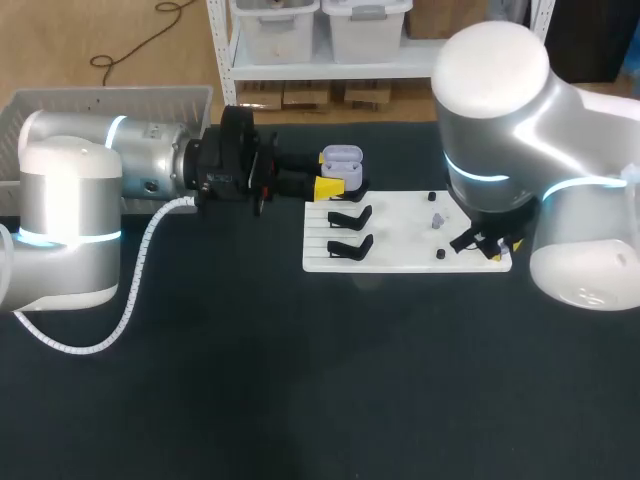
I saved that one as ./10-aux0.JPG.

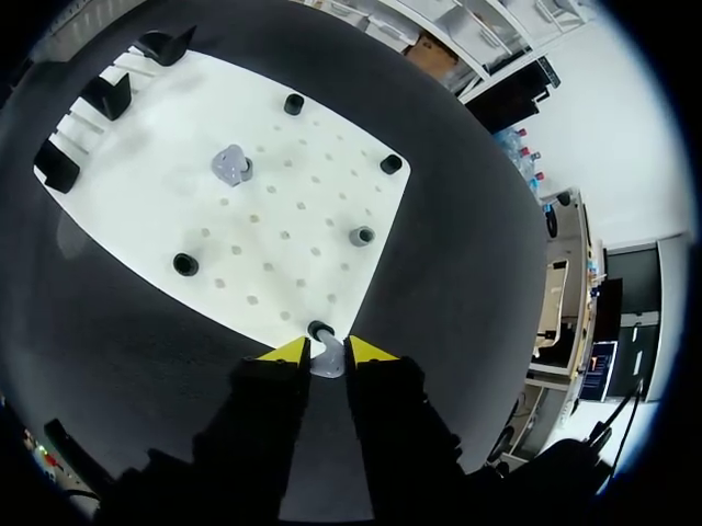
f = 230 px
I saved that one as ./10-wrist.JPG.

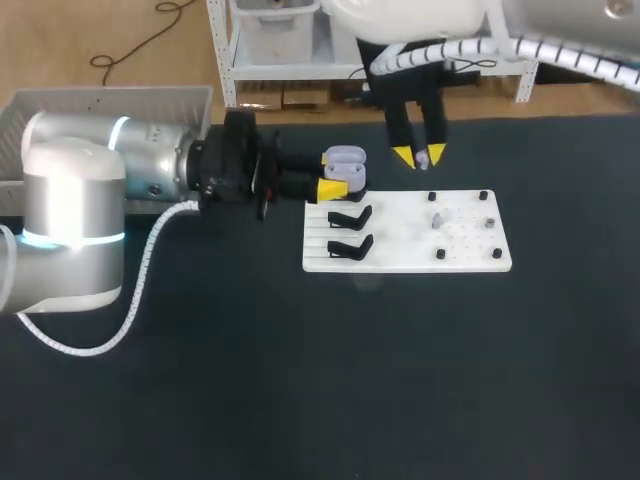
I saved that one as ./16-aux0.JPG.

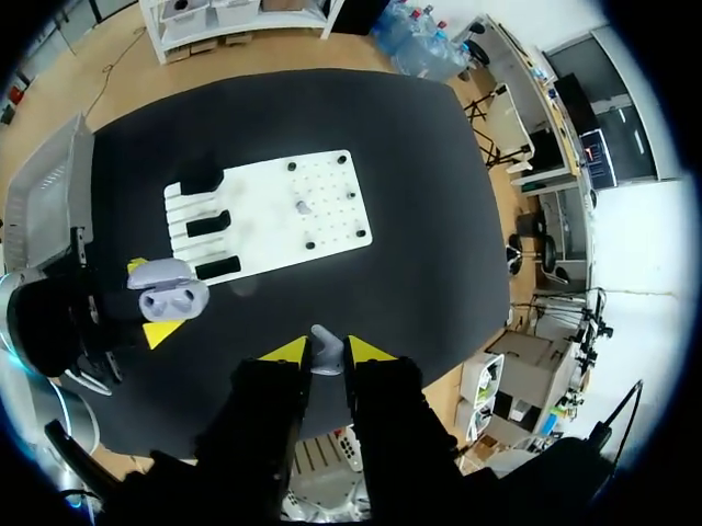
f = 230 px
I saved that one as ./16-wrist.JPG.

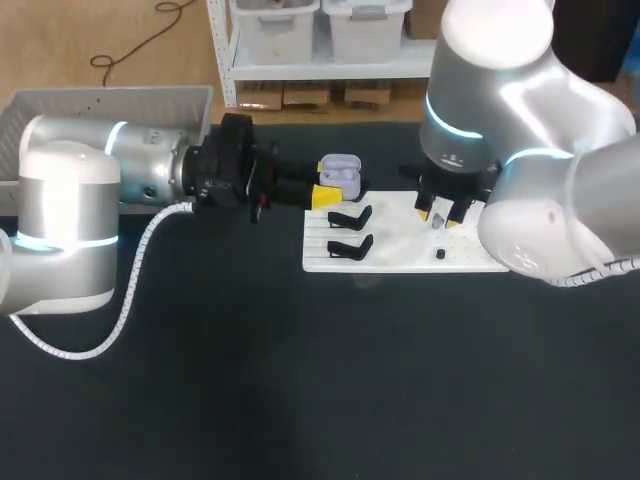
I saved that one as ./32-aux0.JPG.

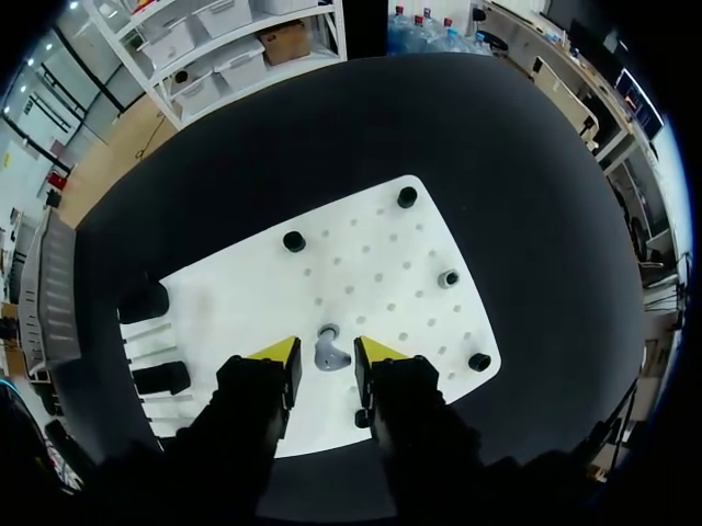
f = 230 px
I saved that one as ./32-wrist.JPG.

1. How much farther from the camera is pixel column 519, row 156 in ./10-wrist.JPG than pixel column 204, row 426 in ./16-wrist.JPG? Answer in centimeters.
80.5
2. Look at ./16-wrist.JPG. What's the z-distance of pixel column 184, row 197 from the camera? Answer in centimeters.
27.3
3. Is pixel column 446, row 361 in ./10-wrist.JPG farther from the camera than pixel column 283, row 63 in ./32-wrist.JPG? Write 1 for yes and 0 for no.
0
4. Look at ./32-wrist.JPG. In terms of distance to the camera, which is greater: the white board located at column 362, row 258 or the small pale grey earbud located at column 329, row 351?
white board
